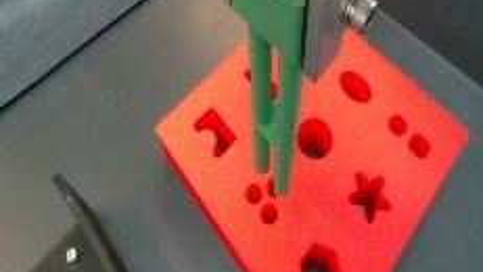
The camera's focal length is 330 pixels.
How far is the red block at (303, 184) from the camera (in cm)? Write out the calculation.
True span ≈ 22.7 cm
Edge pixels: (234, 254), (409, 80)
Span in the image = √((409 − 234)² + (254 − 80)²) = 247 px
Distance = focal length × true span / span in the image = 330 × 22.7 / 247 = 30.3 cm
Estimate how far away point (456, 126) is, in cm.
32.8
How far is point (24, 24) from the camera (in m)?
0.41
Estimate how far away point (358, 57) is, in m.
0.37
